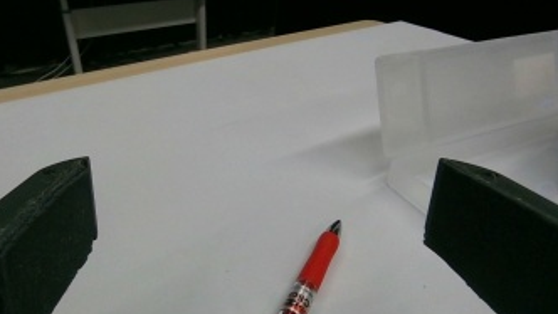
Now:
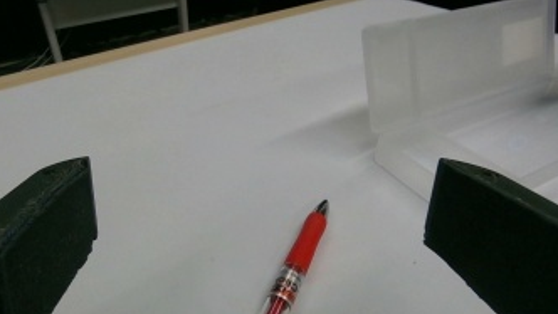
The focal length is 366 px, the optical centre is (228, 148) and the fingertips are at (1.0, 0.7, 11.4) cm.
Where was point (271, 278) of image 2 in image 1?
[284, 292]
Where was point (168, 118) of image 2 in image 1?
[185, 132]
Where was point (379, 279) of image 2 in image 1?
[388, 300]
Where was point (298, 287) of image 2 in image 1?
[310, 303]
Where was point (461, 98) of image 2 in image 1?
[473, 127]
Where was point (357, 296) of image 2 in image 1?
out of view
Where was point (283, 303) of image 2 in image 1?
out of view
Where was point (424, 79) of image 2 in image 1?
[436, 107]
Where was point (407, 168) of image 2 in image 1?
[420, 193]
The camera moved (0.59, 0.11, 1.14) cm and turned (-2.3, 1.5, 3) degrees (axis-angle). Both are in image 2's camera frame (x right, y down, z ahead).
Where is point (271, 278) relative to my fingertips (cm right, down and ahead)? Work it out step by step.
Match in image 1: (284, 292)
Lens distortion: small
With the camera's turn undone = (284, 292) rotated by (2.3, -1.5, -3) degrees = (280, 272)
Disparity in x = 280 - 271 = 9 px, too small to triangulate
Depth ≈ 18.8 cm
Right of the camera = (x - centre x) × depth / focal length = (271 - 228) × 18.8 / 366 = 2.2 cm
Down from the camera = (y - centre y) × depth / focal length = (278 - 148) × 18.8 / 366 = 6.7 cm
From the fingertips = (right, down, depth) - fingertips = (2.2, 6.7, 18.8) - (1.0, 0.7, 11.4) = (1.2, 6.0, 7.4) cm
Is that point where the fingertips would close? no
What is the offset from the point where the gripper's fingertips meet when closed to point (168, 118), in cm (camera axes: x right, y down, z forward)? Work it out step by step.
Match in image 1: (185, 132)
Lens distortion: small
With the camera's turn undone = (185, 132) rotated by (2.3, -1.5, -3) degrees = (174, 120)
Disparity in x = 174 - 168 = 6 px, too small to triangulate
Depth ≈ 31.6 cm
Right of the camera = (x - centre x) × depth / focal length = (168 - 228) × 31.6 / 366 = -5.2 cm
Down from the camera = (y - centre y) × depth / focal length = (118 - 148) × 31.6 / 366 = -2.6 cm
From the fingertips = (right, down, depth) - fingertips = (-5.2, -2.6, 31.6) - (1.0, 0.7, 11.4) = (-6.2, -3.3, 20.2) cm
Is that point where the fingertips would close? no
